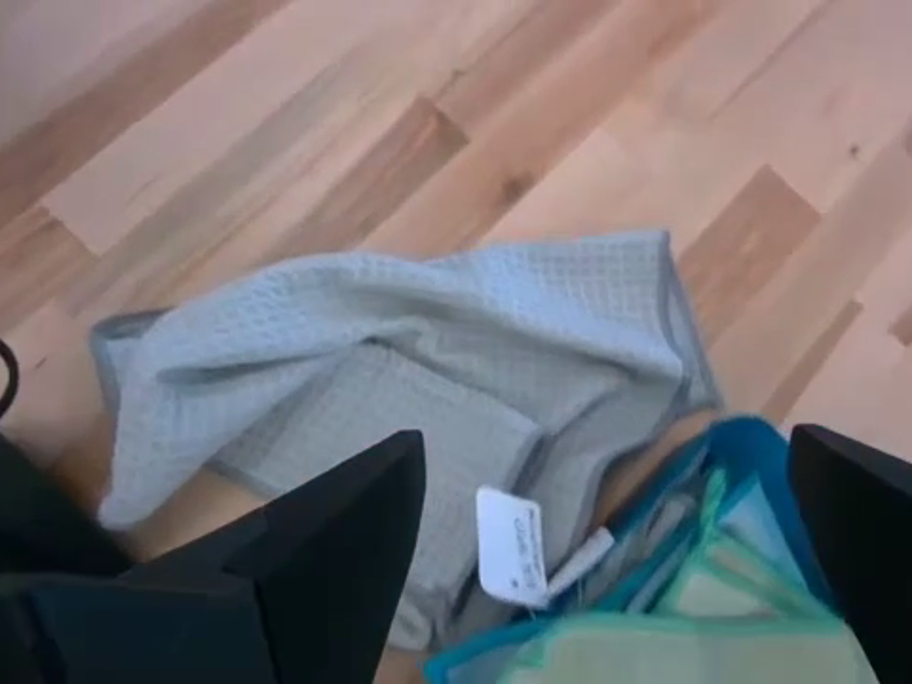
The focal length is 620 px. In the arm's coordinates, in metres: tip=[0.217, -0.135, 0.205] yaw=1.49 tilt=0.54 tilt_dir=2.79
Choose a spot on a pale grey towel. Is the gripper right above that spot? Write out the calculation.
Pale grey towel: pixel (513, 348)
Spot straight below the gripper: (509, 453)
Error right in the image ≈ 0.004 m
Error up in the image ≈ 0.053 m
Image right, in the arm's axes = (cos(yaw), sin(yaw)) = (cos(1.49), sin(1.49)) = (0.081, 0.997)
Image up, in the arm's axes = (-sin(yaw), cos(yaw)) = (-0.997, 0.081)
Move = error right × image right + error up × image up = 0.004 × (0.081, 0.997) + 0.053 × (-0.997, 0.081) = (-0.053, 0.008) m
New position = tip + move = (0.217, -0.135) + (-0.053, 0.008) = (0.164, -0.127) m
Distance to move = √((-0.053)² + 0.008²) = 0.054 m
Lined up (within 0.02 m)? 0.054 ≥ 0.02, so no
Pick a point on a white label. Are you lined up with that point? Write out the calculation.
White label: pixel (510, 513)
Spot straight below the gripper: (509, 453)
Error right in the image ≈ -0.001 m
Error up in the image ≈ -0.026 m
Image right, in the arm's axes = (cos(yaw), sin(yaw)) = (cos(1.49), sin(1.49)) = (0.081, 0.997)
Image up, in the arm's axes = (-sin(yaw), cos(yaw)) = (-0.997, 0.081)
Move = error right × image right + error up × image up = -0.001 × (0.081, 0.997) + (-0.026) × (-0.997, 0.081) = (0.026, -0.003) m
New position = tip + move = (0.217, -0.135) + (0.026, -0.003) = (0.243, -0.138) m
Distance to move = √(0.026² + (-0.003)²) = 0.026 m
Lined up (within 0.02 m)? 0.026 ≥ 0.02, so no
